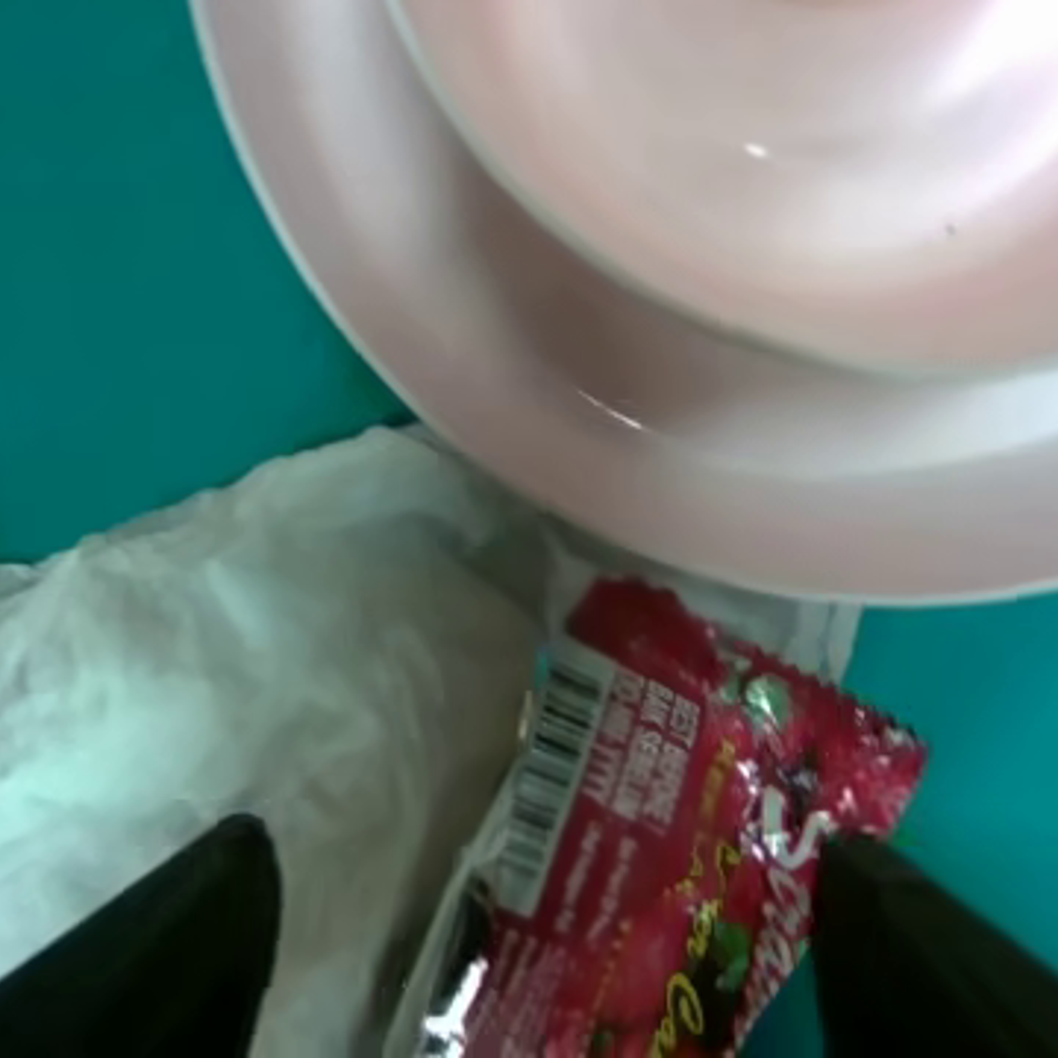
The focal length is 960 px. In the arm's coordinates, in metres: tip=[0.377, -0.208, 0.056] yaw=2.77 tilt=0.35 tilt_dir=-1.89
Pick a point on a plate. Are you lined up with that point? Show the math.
Plate: at (803, 480)
Where the gripper would land: (545, 782)
Offset right in the image ≈ 0.036 m
Offset up in the image ≈ 0.038 m
Image right, in the arm's axes = (cos(yaw), sin(yaw)) = (cos(2.77), sin(2.77)) = (-0.932, 0.363)
Image up, in the arm's axes = (-sin(yaw), cos(yaw)) = (-0.363, -0.932)
Move = offset right × image right + offset up × image up = 0.036 × (-0.932, 0.363) + 0.038 × (-0.363, -0.932) = (-0.047, -0.022) m
Target = tip + move = (0.377, -0.208) + (-0.047, -0.022) = (0.330, -0.230) m
Distance to move = √((-0.047)² + (-0.022)²) = 0.052 m
Lined up (within 0.02 m)? 0.052 ≥ 0.02, so no
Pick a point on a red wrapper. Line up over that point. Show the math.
Red wrapper: at (706, 759)
Where the gripper would land: (545, 782)
Offset right in the image ≈ 0.021 m
Offset up in the image ≈ 0.002 m
Image right, in the arm's axes = (cos(yaw), sin(yaw)) = (cos(2.77), sin(2.77)) = (-0.932, 0.363)
Image up, in the arm's axes = (-sin(yaw), cos(yaw)) = (-0.363, -0.932)
Move = offset right × image right + offset up × image up = 0.021 × (-0.932, 0.363) + 0.002 × (-0.363, -0.932) = (-0.020, 0.006) m
Target = tip + move = (0.377, -0.208) + (-0.020, 0.006) = (0.357, -0.202) m
Distance to move = √((-0.020)² + 0.006²) = 0.021 m
Lined up to begin with (within 0.02 m)? 0.021 ≥ 0.02, so no
